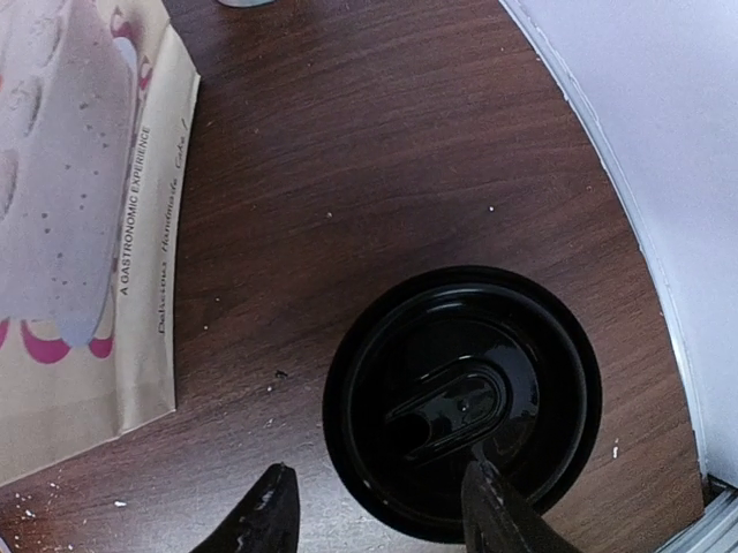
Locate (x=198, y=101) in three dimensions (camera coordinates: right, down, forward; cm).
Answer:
(-11.3, -11.0, 21.8)

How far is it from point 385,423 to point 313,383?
7.7 cm

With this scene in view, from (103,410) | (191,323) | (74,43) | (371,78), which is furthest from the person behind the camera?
(371,78)

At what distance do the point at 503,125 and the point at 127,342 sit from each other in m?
0.234

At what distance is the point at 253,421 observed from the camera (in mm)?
191

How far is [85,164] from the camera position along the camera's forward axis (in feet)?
0.353

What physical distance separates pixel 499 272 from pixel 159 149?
17.1 centimetres

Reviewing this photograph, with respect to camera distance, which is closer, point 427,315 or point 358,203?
point 427,315

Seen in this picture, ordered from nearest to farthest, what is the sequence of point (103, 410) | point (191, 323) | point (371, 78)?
1. point (103, 410)
2. point (191, 323)
3. point (371, 78)

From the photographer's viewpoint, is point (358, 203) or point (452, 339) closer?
point (452, 339)

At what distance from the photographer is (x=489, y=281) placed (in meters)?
0.118

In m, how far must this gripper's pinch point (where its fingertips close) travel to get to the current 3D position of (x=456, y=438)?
0.044

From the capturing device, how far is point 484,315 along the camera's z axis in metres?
0.125

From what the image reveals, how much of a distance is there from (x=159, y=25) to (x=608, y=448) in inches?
13.39

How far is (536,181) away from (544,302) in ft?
0.405

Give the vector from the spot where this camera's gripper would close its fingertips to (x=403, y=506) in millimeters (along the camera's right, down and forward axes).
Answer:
(7, 19, 17)

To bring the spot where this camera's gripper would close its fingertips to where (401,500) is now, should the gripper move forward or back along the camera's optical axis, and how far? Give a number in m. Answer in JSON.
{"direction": "forward", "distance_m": 0.018}

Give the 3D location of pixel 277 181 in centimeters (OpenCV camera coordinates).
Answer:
(-5.4, -5.1, 21.0)

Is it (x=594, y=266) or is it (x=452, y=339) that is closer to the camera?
(x=452, y=339)

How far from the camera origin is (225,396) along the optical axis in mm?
192

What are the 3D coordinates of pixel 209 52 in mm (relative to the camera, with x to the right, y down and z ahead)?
(-114, -152, 224)

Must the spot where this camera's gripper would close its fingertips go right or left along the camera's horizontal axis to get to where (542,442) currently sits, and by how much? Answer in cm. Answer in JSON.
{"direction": "right", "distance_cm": 5.6}

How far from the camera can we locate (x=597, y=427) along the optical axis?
108 mm

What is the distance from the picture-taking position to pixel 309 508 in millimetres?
184

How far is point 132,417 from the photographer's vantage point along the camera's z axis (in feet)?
0.473

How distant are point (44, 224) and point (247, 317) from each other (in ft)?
0.398

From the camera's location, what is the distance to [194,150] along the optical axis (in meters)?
0.213
